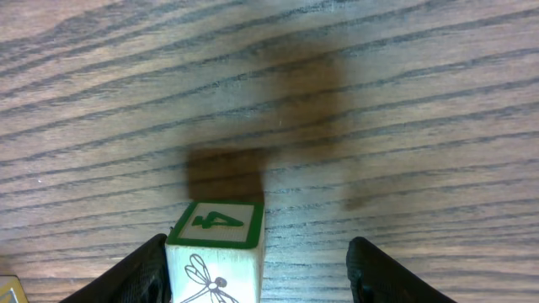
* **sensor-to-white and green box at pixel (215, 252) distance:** 7.9 centimeters.
